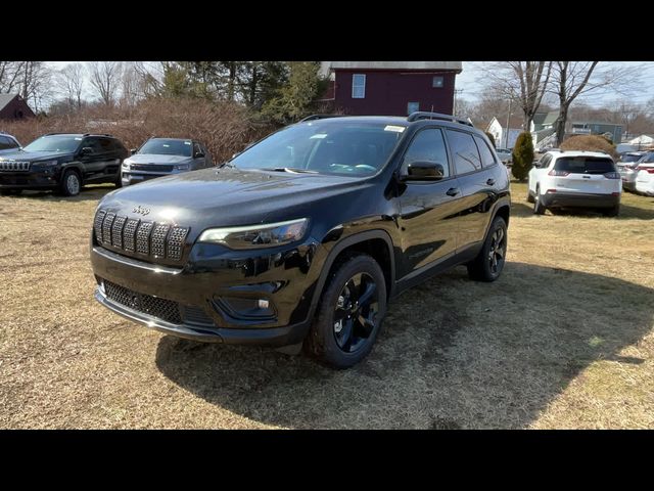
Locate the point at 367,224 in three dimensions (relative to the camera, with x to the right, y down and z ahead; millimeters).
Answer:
(273, -142, 3232)

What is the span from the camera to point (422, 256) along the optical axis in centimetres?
402

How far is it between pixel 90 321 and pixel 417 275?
276cm

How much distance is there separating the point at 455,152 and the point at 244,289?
288 centimetres

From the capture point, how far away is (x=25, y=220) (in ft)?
27.2

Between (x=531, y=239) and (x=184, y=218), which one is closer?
(x=184, y=218)

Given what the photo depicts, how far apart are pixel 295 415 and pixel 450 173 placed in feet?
8.94

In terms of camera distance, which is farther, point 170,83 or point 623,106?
point 623,106

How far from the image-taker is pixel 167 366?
10.8 ft

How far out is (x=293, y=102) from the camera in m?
29.1

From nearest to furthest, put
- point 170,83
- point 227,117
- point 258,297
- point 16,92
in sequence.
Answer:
point 258,297 → point 227,117 → point 170,83 → point 16,92

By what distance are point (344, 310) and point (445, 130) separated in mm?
2312

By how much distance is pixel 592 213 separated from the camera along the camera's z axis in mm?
12500

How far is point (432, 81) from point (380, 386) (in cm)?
3440

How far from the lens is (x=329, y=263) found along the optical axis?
2.94 m

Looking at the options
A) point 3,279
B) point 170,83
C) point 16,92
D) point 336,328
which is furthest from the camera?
point 16,92

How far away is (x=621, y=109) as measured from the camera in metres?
72.9

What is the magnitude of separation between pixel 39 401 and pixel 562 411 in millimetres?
3169

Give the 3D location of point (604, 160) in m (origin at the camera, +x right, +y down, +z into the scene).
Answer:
(6.60, -2.03, 11.35)

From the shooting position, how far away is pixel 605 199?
11242 mm

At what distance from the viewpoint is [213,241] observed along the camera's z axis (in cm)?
266

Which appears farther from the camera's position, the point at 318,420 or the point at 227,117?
the point at 227,117

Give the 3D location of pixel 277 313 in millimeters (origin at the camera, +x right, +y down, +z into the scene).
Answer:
(-284, 389, 2734)
